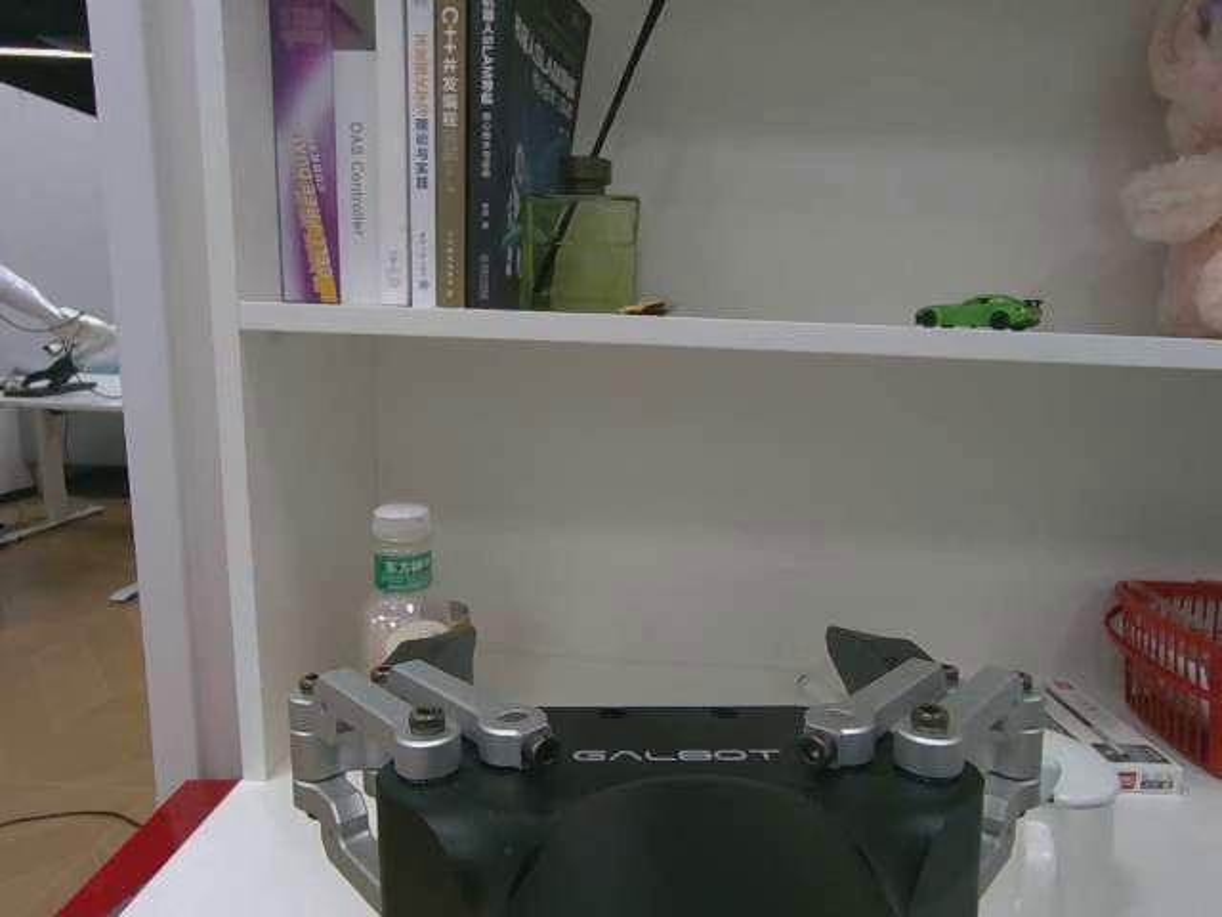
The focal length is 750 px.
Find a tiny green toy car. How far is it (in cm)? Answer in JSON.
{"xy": [999, 314], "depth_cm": 50.4}
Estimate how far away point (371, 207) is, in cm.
52.0
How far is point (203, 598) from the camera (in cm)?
79.6
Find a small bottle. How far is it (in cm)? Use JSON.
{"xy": [579, 230], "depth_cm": 57.3}
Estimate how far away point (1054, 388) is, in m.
0.700
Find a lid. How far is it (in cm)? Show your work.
Location: (396, 520)
Endpoints: (373, 521), (430, 521)
Apparent size = 430 − 373 = 57 px
Physical size ≈ 3.9 cm
Depth = focal length × physical size ÷ apparent size = 750 × 3.9 ÷ 57 = 51.3 cm
